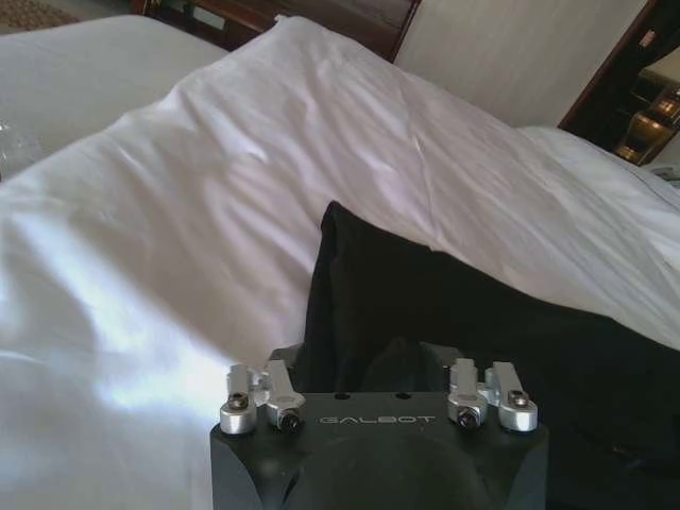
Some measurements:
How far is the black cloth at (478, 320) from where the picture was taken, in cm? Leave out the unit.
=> 39.1
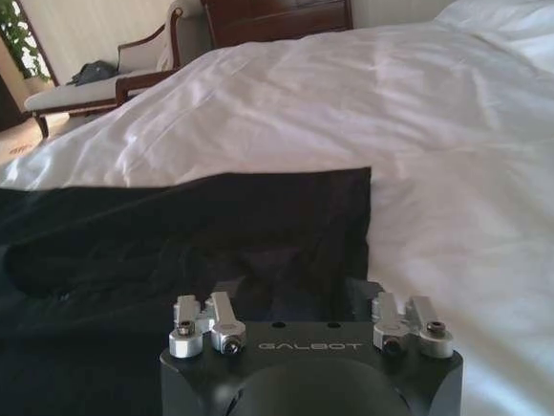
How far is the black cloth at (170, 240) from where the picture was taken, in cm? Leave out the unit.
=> 37.6
